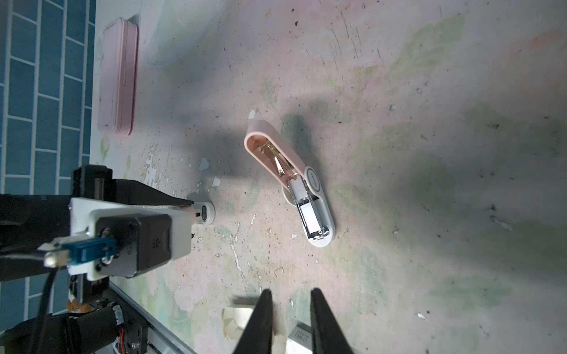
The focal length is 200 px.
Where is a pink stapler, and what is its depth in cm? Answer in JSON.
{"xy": [266, 145], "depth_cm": 15.3}
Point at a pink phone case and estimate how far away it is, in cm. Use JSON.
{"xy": [121, 32], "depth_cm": 36.5}
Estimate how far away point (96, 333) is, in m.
0.337
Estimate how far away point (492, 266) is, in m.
0.125
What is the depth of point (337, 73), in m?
0.179
